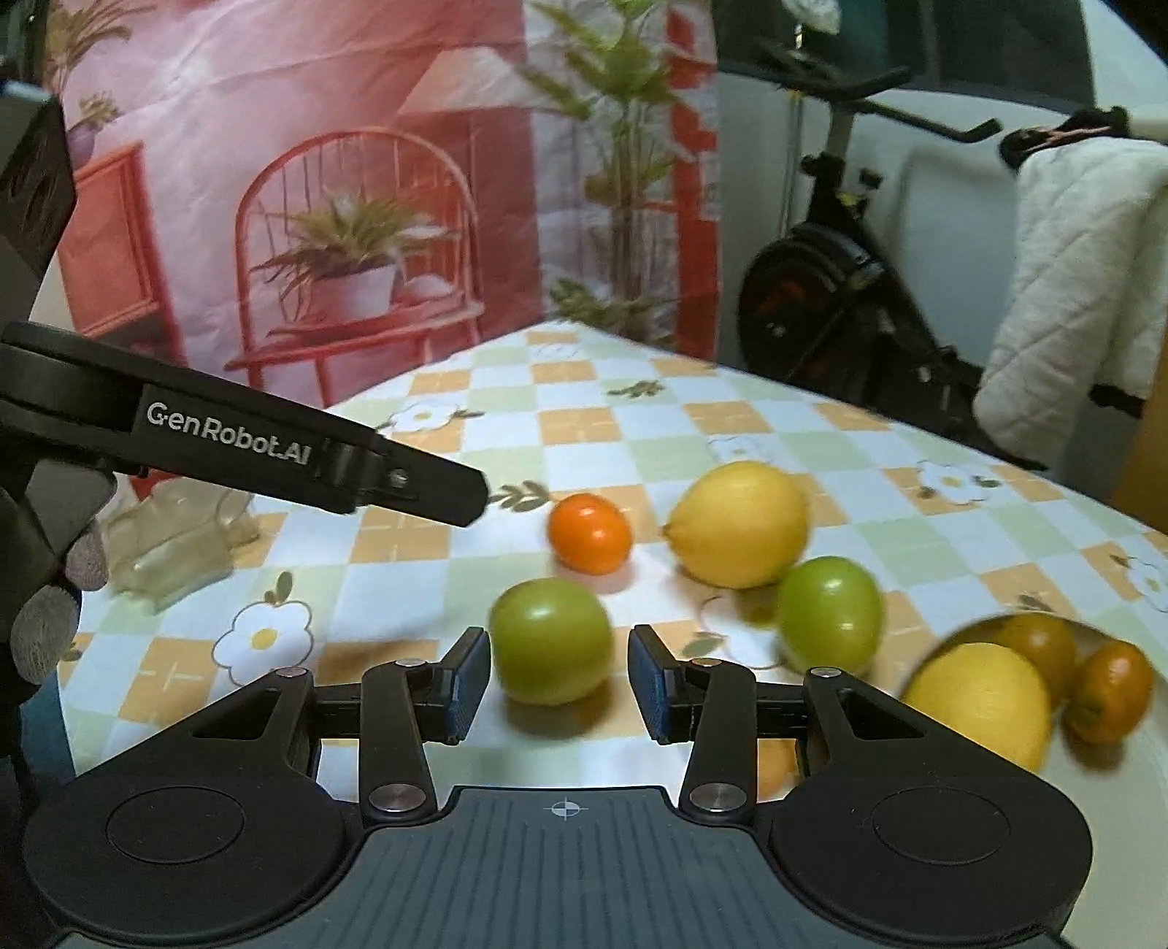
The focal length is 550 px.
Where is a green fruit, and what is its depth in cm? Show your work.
Pixel: (552, 650)
Edge pixels: (541, 578), (564, 705)
Size in pixels = √((564 - 541)² + (705 - 578)²) = 129 px
True size ≈ 4.5 cm
Distance = focal length · true size / size in pixels = 550 · 4.5 / 129 = 19.2 cm
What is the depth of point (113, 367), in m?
0.067
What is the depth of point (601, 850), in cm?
4.9
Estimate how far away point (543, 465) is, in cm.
34.1
